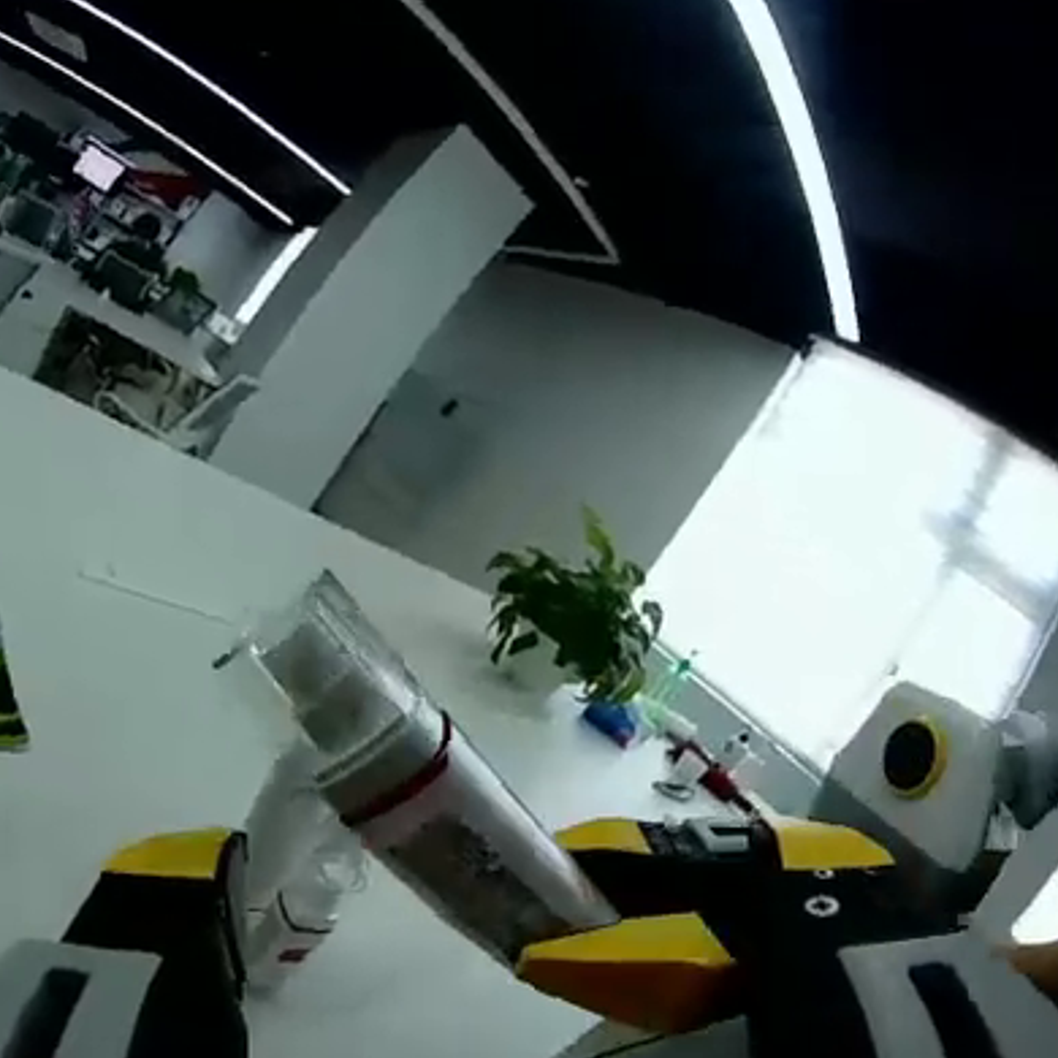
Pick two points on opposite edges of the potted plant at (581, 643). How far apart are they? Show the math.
Actual span ≈ 37.0 cm
Edges: (531, 549), (613, 702)
Span in pixels = √((613 - 531)² + (702 - 549)²) = 174 px
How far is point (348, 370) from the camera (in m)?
2.92
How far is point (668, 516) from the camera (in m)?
2.73
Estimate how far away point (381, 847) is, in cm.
10.3
